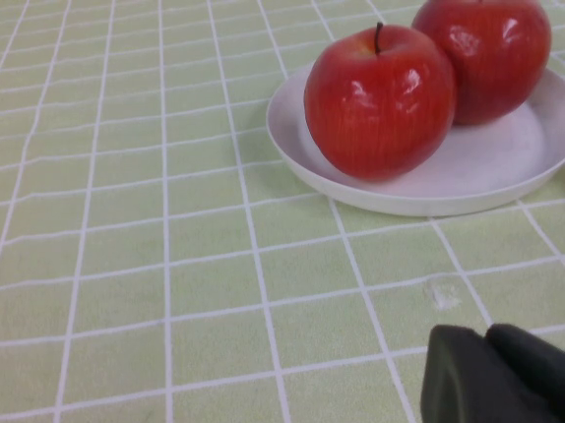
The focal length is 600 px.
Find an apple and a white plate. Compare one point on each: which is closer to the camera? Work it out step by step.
Apple: pixel (380, 88), depth ≈ 29.9 cm
White plate: pixel (487, 166), depth ≈ 35.1 cm
Comparison: 29.9 < 35.1
Answer: apple
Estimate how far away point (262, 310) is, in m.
0.291
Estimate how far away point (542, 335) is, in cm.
26.3
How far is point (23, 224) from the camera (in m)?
0.361
